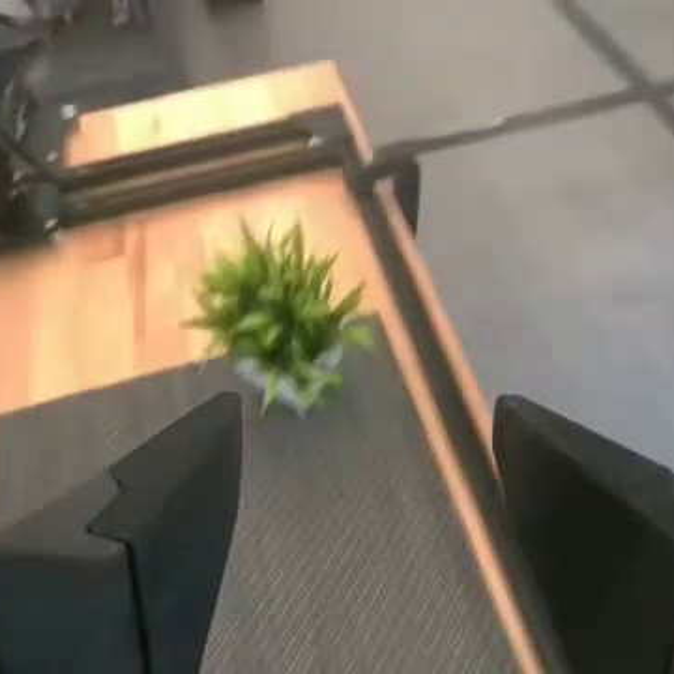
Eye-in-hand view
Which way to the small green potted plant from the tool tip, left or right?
Left
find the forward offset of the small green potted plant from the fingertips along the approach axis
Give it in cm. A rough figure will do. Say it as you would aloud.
Thirty centimetres
